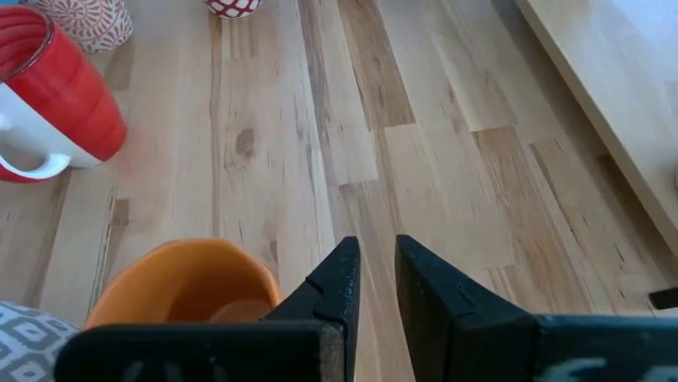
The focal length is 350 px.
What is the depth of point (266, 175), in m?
0.29
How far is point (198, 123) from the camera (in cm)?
32.0
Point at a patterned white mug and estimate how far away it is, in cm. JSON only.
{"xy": [95, 20], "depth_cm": 34.0}
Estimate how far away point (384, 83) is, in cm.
33.2
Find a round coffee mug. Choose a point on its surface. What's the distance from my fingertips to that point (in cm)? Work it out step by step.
Where the fingertips would meet: at (378, 250), depth ≈ 10.9 cm
Round coffee mug: at (196, 281), depth ≈ 19.5 cm
Ahead = object depth - fingertip depth = 19.5 - 10.9 = 8.6 cm
Right of the fingertips ≈ -9.5 cm
Down from the fingertips ≈ 3.3 cm
Distance = √(ahead² + right² + down²) = √(8.6² + (-9.5)² + 3.3²) = 13.2 cm
